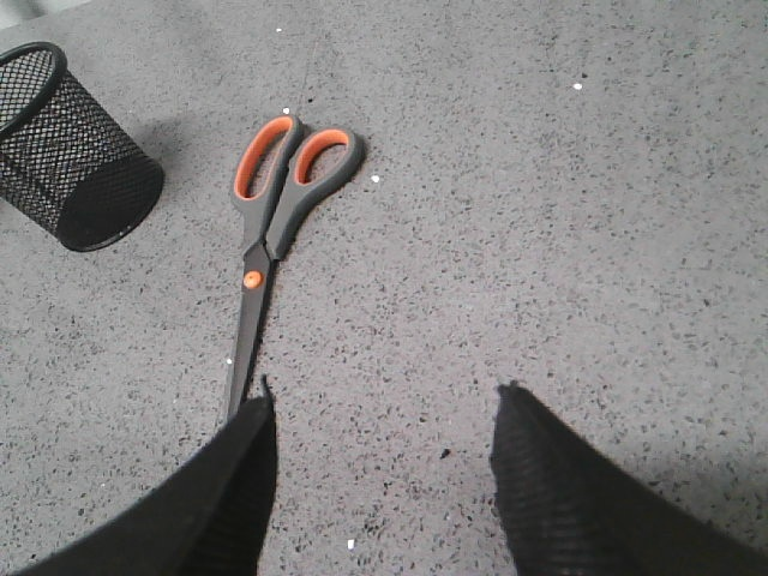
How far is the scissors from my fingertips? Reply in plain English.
The straight-line distance between the gripper tips and the scissors is 23.5 centimetres.

